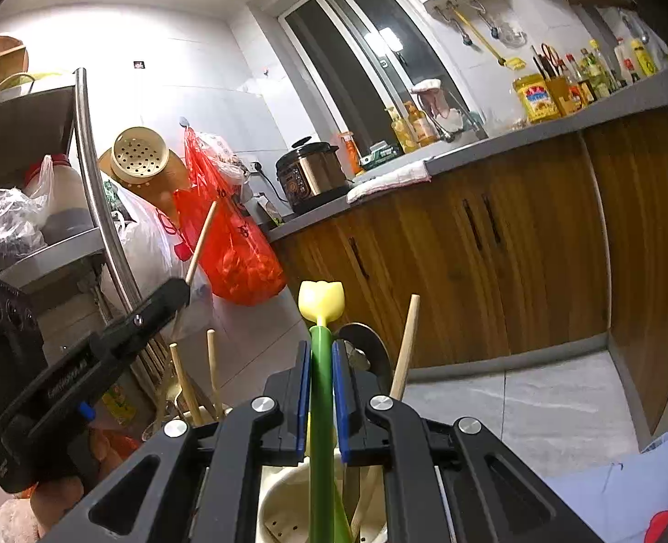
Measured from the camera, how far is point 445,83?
117.3 centimetres

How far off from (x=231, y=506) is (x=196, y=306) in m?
0.730

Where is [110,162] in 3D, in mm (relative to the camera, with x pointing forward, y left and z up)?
(613, 678, 347)

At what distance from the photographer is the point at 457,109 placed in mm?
1016

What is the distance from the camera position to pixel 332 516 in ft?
0.248

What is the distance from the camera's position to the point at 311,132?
1.322 metres

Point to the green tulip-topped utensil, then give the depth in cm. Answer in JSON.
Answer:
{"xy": [321, 435], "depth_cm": 9.4}

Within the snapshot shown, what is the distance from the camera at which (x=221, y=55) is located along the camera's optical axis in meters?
1.143

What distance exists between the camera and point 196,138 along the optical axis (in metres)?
0.880

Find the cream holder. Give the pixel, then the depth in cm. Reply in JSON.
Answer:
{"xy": [284, 513], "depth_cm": 11.1}

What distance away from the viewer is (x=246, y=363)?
911 mm

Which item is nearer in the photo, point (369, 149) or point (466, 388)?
point (466, 388)

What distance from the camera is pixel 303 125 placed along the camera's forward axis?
4.345 feet

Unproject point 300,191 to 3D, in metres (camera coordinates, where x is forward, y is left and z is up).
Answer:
(1.066, 0.128, 0.314)

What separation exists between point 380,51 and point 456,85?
47.5cm

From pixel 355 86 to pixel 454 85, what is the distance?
56.8 centimetres

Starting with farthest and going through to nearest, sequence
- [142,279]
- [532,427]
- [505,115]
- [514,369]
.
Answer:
[505,115] → [514,369] → [532,427] → [142,279]

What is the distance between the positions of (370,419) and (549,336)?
988 millimetres

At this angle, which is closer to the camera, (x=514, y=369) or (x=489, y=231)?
(x=489, y=231)
